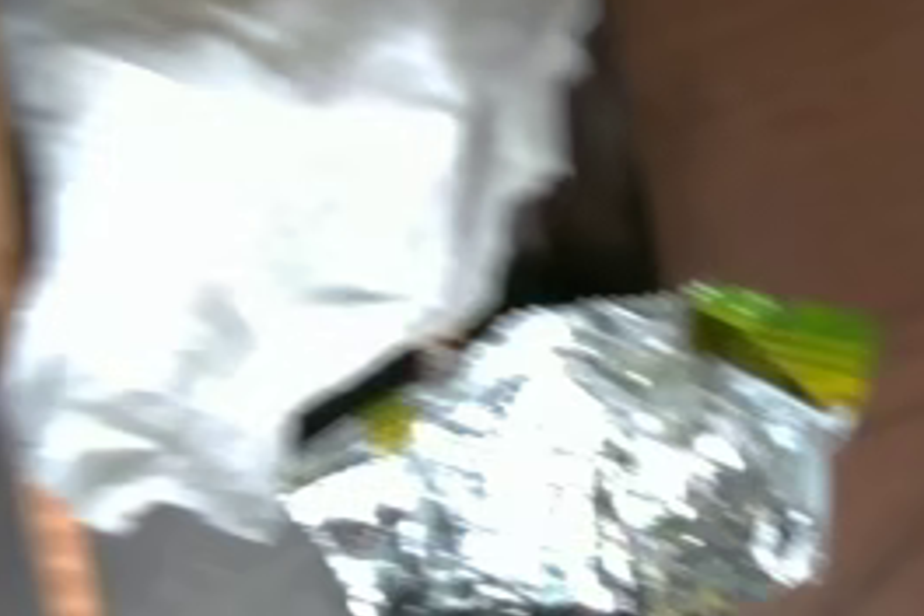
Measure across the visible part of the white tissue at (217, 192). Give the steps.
Real size ≈ 6.6 cm
Edges: (36, 192), (537, 192)
Size in the image = 537 − 36 = 501 px
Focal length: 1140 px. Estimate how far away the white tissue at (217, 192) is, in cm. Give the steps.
Distance from the camera = focal length × real size ÷ size in the image = 1140 × 6.6 ÷ 501 = 15.0 cm
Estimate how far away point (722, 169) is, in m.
0.205
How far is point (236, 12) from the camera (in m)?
0.142
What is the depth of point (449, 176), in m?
0.162
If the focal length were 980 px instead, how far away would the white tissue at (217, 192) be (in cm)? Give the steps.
Distance from the camera = focal length × real size ÷ size in the image = 980 × 6.6 ÷ 501 = 12.9 cm
